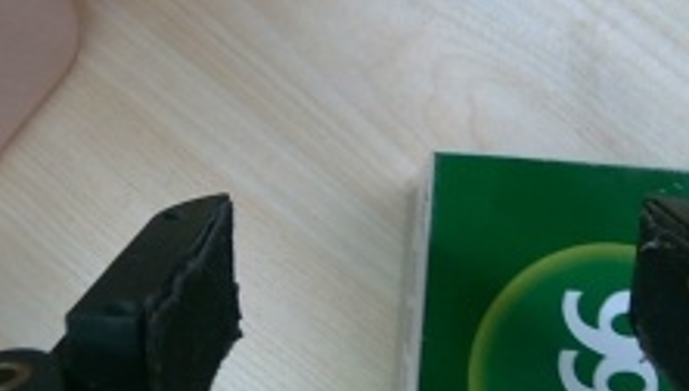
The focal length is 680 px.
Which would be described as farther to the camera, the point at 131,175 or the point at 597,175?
the point at 131,175

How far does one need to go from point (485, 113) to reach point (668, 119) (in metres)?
0.06

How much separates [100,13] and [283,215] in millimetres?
86

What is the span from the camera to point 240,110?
8.31 inches

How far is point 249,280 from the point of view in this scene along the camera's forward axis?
208mm

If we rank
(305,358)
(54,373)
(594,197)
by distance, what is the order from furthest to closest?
(305,358) → (594,197) → (54,373)

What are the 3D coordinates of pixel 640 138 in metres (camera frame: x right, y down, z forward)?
(0.092, -0.018, 0.205)

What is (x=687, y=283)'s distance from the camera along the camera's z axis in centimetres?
8.3

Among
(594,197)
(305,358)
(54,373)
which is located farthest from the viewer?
(305,358)

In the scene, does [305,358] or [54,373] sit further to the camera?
[305,358]

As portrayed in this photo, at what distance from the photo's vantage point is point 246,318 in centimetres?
20.8

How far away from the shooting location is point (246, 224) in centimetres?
20.9

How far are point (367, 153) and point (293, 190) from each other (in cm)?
2.6

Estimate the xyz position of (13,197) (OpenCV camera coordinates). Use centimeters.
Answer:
(-10.2, 0.1, 21.3)

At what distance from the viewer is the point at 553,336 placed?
12.8 cm

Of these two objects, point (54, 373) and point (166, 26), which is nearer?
point (54, 373)

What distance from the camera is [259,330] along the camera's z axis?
0.680 ft

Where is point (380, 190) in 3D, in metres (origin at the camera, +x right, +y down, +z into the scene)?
(0.011, -0.001, 0.208)

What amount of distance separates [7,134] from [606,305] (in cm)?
17.6

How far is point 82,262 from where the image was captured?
0.692ft

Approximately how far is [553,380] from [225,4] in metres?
0.15

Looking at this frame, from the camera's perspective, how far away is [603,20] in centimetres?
20.8

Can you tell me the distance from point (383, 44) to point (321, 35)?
20 mm
